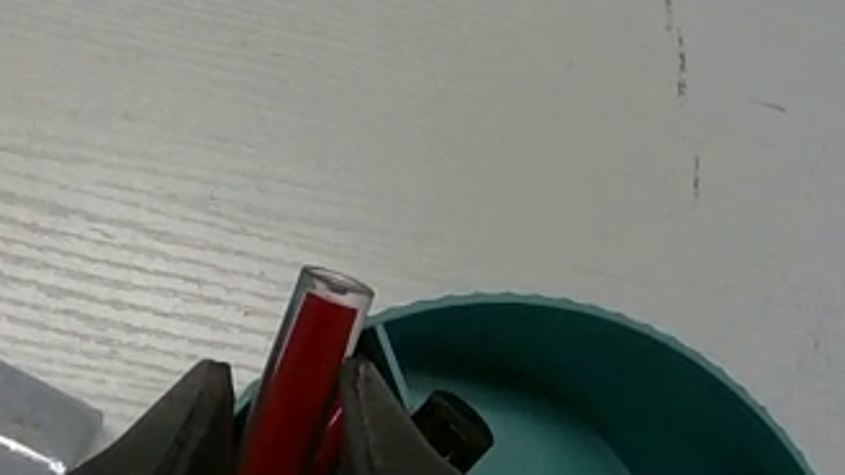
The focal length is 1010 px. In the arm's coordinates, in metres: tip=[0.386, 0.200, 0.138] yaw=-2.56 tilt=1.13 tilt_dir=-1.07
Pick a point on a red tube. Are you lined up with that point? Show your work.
Red tube: at (299, 417)
Going straight down, the gripper lands at: (267, 402)
Offset right in the image: about 0.006 m
Offset up in the image: about -0.002 m
Image right, in the arm's axes = (cos(yaw), sin(yaw)) = (cos(-2.56), sin(-2.56)) = (-0.836, -0.549)
Image up, in the arm's axes = (-sin(yaw), cos(yaw)) = (0.549, -0.836)
Move = offset right * image right + offset up * image up = 0.006 * (-0.836, -0.549) + (-0.002) * (0.549, -0.836) = (-0.006, -0.002) m
Target = tip + move = (0.386, 0.200) + (-0.006, -0.002) = (0.380, 0.198) m
Length of the move = sqrt((-0.006)^2 + (-0.002)^2) = 0.006 m
Lined up (within 0.02 m)? 0.006 < 0.02, so yes
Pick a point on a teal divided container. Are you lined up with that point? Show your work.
Teal divided container: at (661, 391)
Going straight down, the gripper lands at: (267, 402)
Offset right in the image: about 0.088 m
Offset up in the image: about 0.008 m
Image right, in the arm's axes = (cos(yaw), sin(yaw)) = (cos(-2.56), sin(-2.56)) = (-0.836, -0.549)
Image up, in the arm's axes = (-sin(yaw), cos(yaw)) = (0.549, -0.836)
Move = offset right * image right + offset up * image up = 0.088 * (-0.836, -0.549) + 0.008 * (0.549, -0.836) = (-0.069, -0.055) m
Target = tip + move = (0.386, 0.200) + (-0.069, -0.055) = (0.317, 0.145) m
Length of the move = sqrt((-0.069)^2 + (-0.055)^2) = 0.088 m
Lined up (within 0.02 m)? 0.088 >= 0.02, so no
